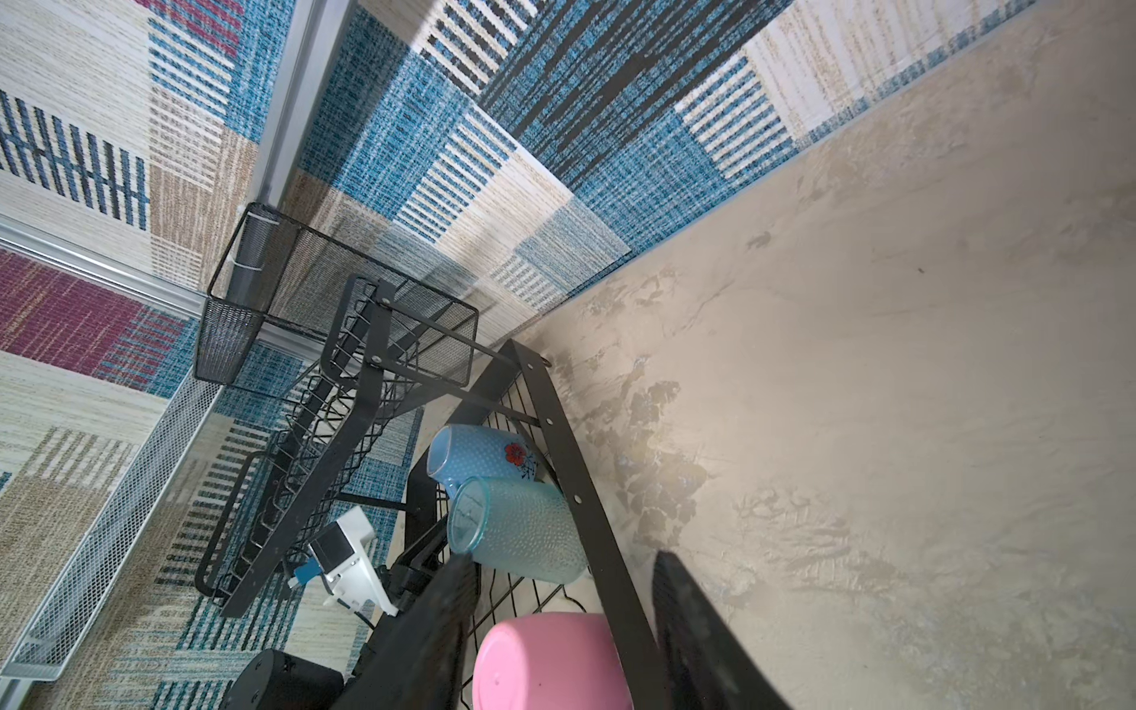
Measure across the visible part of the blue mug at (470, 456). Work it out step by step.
Physical size ≈ 11.3 cm
Edges: (426, 467), (526, 444)
Apparent size = √((526 - 426)² + (467 - 444)²) = 103 px
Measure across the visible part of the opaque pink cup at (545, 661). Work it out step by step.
Physical size ≈ 9.7 cm
Edges: (475, 661), (618, 661)
Apparent size = 618 - 475 = 143 px
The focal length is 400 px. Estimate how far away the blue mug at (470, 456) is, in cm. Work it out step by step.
Distance from the camera = focal length · physical size / apparent size = 400 · 11.3 / 103 = 43.9 cm
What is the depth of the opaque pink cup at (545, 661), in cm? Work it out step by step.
Distance from the camera = focal length · physical size / apparent size = 400 · 9.7 / 143 = 27.1 cm
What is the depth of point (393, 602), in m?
0.367
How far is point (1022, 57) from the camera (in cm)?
28.3
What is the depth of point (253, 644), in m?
0.655
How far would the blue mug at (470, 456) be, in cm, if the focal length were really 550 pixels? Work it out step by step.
Distance from the camera = focal length · physical size / apparent size = 550 · 11.3 / 103 = 60.3 cm
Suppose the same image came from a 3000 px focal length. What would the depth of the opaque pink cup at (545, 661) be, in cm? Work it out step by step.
Distance from the camera = focal length · physical size / apparent size = 3000 · 9.7 / 143 = 203.5 cm
